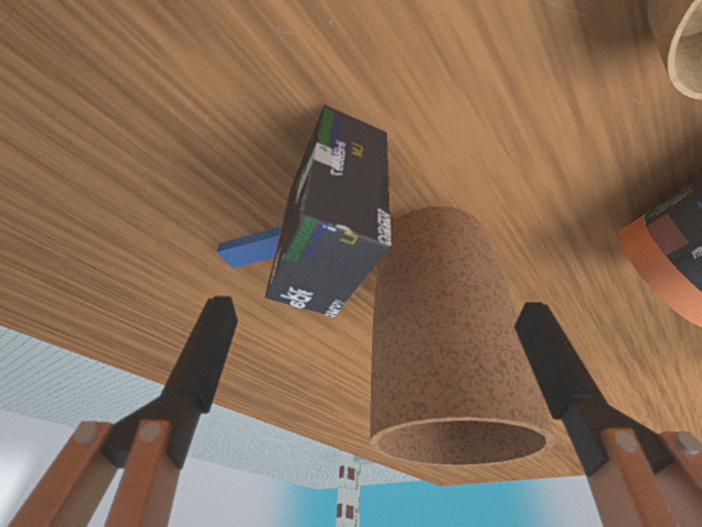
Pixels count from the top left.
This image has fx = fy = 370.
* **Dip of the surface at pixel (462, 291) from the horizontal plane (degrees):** 88
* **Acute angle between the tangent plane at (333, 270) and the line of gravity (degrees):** 90
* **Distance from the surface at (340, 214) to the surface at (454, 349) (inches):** 3.1
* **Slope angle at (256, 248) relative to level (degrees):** 1
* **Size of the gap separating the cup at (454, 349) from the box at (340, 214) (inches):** 1.1
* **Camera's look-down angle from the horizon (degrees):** 40
